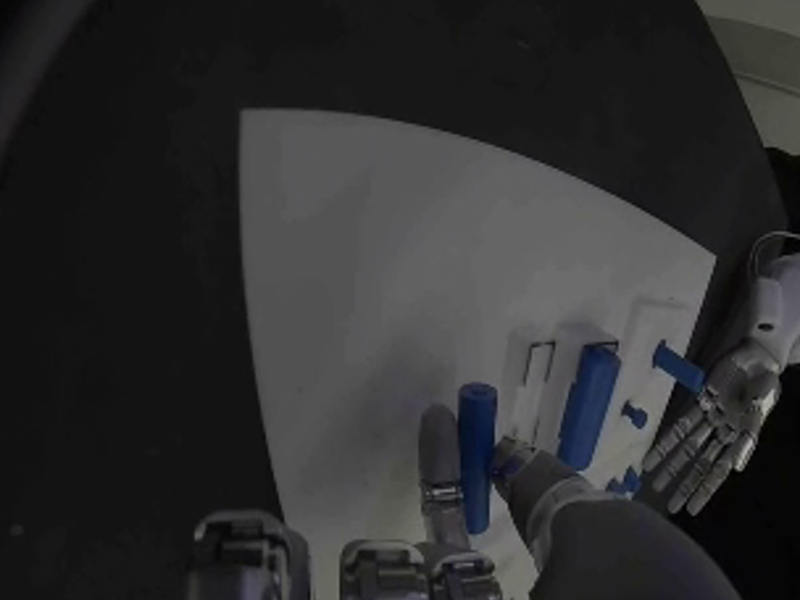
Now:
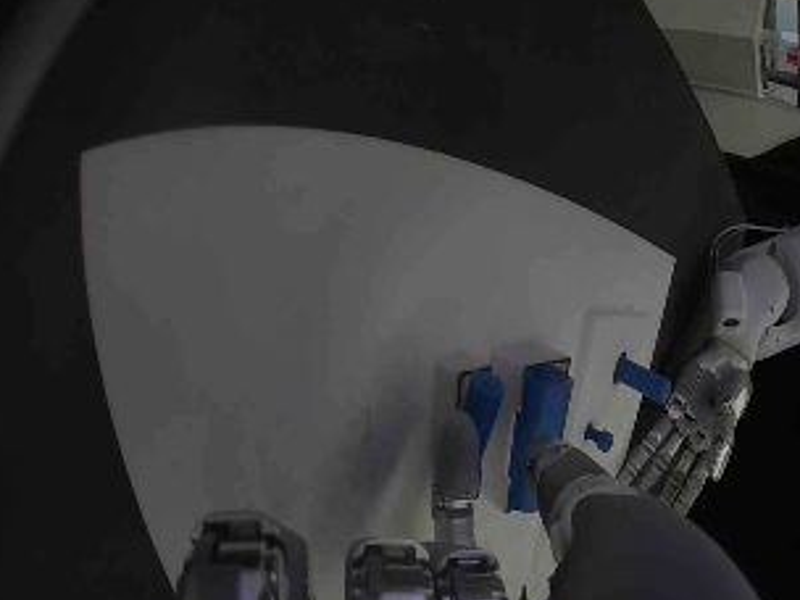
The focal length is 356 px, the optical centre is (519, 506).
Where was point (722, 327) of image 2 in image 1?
[757, 329]
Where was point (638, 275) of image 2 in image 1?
[680, 269]
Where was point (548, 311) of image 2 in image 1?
[600, 297]
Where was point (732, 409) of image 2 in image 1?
[760, 408]
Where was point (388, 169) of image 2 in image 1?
[481, 164]
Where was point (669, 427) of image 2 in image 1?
[700, 416]
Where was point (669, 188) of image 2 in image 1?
[715, 190]
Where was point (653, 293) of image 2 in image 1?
[693, 288]
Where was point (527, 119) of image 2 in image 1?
[595, 127]
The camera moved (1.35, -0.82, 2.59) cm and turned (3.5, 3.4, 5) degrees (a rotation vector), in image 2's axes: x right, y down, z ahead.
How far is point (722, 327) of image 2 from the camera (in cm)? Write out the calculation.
Same point in image 1: (757, 329)
Lens distortion: too large to triangulate
Depth by eye ~ 36.2 cm
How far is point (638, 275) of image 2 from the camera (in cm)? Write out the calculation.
Same point in image 1: (680, 269)
Lens distortion: too large to triangulate
Depth by eye ~ 26.9 cm
